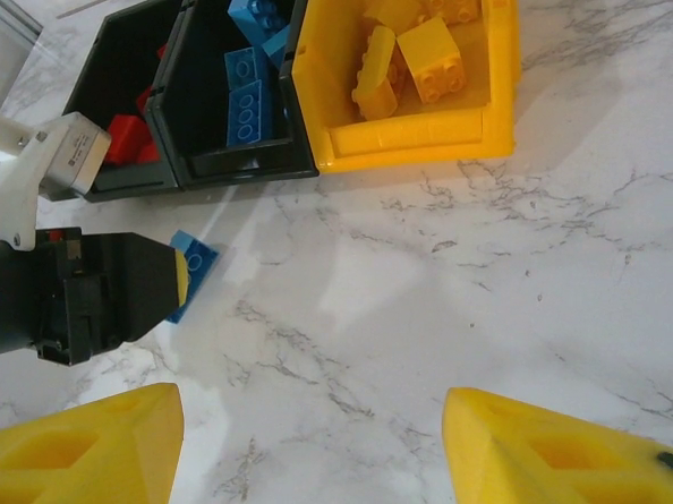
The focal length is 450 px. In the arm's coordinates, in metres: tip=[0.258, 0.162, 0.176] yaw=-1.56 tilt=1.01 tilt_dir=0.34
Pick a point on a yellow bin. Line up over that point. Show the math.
Yellow bin: at (412, 144)
Where the gripper would land: (462, 450)
Offset right in the image ≈ 0.004 m
Offset up in the image ≈ 0.163 m
Image right, in the arm's axes = (cos(yaw), sin(yaw)) = (cos(-1.56), sin(-1.56)) = (0.011, -1.000)
Image up, in the arm's axes = (-sin(yaw), cos(yaw)) = (1.000, 0.011)
Move = offset right × image right + offset up × image up = 0.004 × (0.011, -1.000) + 0.163 × (1.000, 0.011) = (0.163, -0.002) m
Target = tip + move = (0.258, 0.162) + (0.163, -0.002) = (0.421, 0.160) m
Length of the move = √(0.163² + (-0.002)²) = 0.163 m
Already lined up (within 0.02 m)? 0.163 ≥ 0.02, so no
